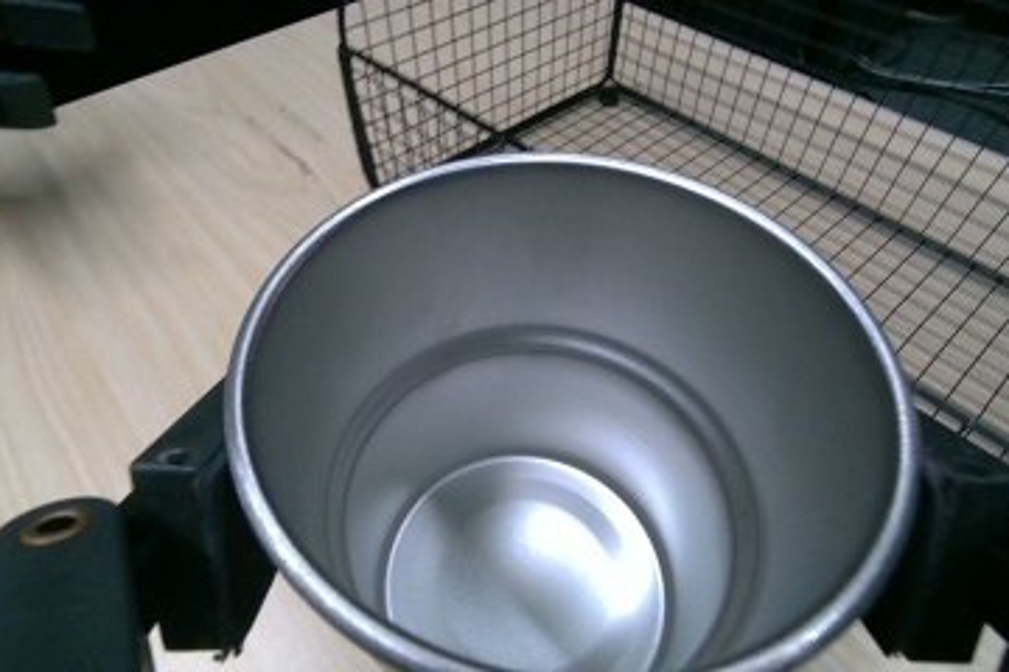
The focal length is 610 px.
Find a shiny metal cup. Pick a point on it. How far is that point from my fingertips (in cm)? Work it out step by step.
Where the fingertips would meet: pixel (526, 371), depth ≈ 11.2 cm
Shiny metal cup: pixel (573, 429), depth ≈ 11.0 cm
Ahead = object depth - fingertip depth = 11.0 - 11.2 = -0.2 cm
Right of the fingertips ≈ 0.8 cm
Down from the fingertips ≈ 1.0 cm
Total distance = √(ahead² + right² + down²) = √((-0.2)² + 0.8² + 1.0²) = 1.3 cm
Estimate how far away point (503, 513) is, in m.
0.109
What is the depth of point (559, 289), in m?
0.098
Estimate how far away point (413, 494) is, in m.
0.107
